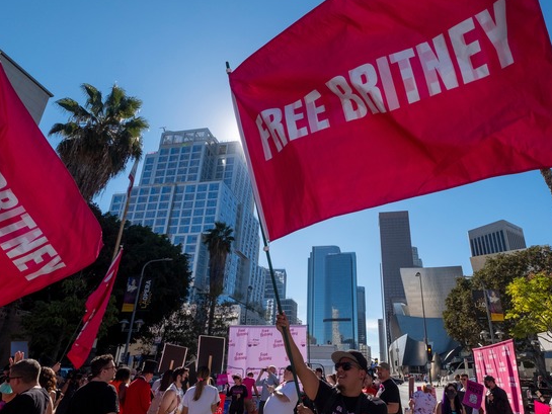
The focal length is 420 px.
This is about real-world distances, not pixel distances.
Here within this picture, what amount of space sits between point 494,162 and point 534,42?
1.04 meters

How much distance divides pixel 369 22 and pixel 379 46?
0.82 ft

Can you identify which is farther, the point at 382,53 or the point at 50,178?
the point at 50,178

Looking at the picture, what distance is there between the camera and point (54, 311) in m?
22.6

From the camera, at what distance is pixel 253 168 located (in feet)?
13.5

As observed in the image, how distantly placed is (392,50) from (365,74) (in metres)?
0.34

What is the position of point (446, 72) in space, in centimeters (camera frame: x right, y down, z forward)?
(153, -121, 361)

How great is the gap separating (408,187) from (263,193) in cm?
138

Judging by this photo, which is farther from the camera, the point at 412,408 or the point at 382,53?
the point at 412,408

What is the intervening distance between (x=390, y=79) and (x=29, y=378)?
4.48m

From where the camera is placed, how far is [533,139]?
3.22 meters

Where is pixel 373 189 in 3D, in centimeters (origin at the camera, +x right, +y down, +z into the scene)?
(91, -16, 381)

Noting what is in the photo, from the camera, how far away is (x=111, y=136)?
23.9 m

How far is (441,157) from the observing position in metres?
3.59

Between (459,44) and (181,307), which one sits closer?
(459,44)

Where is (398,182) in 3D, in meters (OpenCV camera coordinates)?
(1.13, -0.22, 3.73)

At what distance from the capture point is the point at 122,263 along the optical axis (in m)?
34.8

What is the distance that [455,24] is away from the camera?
140 inches

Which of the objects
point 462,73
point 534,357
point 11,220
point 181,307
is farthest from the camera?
point 181,307

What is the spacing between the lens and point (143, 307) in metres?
28.0

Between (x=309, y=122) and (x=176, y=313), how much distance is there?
4206 cm

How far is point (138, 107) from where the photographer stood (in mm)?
25116

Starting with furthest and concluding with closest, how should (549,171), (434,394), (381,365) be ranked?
1. (549,171)
2. (434,394)
3. (381,365)
